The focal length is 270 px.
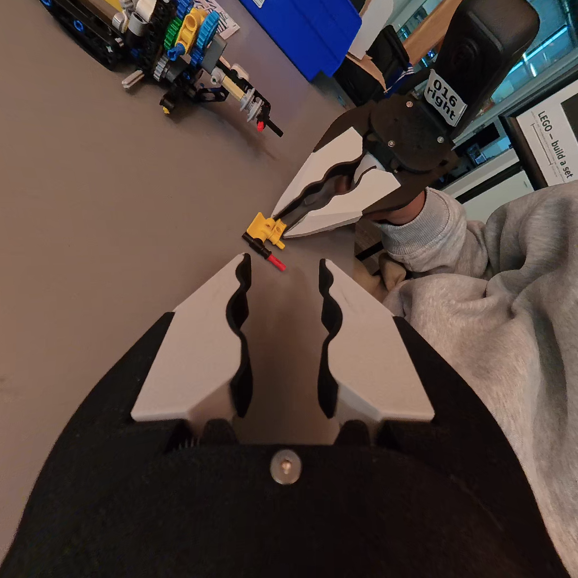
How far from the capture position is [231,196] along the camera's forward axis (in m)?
0.202

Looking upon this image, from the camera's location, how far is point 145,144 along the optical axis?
0.553 feet

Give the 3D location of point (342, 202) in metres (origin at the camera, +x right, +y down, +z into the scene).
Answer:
(0.043, -0.069, 0.207)

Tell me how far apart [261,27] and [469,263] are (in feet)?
1.463

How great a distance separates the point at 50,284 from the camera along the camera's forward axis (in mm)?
110

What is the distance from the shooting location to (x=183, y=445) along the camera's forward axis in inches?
2.43

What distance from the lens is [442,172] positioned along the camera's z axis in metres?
0.217

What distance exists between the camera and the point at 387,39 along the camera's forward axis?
1.664m

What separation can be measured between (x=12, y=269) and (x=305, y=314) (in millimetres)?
159

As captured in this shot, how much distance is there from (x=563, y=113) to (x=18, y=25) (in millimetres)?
856

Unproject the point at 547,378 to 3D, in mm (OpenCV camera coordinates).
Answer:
(191, 65, 195)

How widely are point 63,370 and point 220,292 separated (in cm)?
6.6

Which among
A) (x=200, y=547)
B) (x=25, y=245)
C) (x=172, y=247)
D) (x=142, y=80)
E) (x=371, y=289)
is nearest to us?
(x=200, y=547)

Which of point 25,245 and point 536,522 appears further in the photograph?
point 25,245

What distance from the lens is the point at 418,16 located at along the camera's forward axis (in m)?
4.315

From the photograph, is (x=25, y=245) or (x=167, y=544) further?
(x=25, y=245)

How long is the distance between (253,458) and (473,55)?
231mm

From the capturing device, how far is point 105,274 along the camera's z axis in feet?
0.409

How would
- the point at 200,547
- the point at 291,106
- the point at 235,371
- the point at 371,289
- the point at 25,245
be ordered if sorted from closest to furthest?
the point at 200,547
the point at 235,371
the point at 25,245
the point at 371,289
the point at 291,106

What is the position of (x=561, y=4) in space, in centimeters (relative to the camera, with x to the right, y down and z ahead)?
(399.5, -416.7, 378.6)

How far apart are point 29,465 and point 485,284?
1.185 ft

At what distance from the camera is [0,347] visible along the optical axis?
0.094m

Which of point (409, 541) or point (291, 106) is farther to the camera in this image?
point (291, 106)
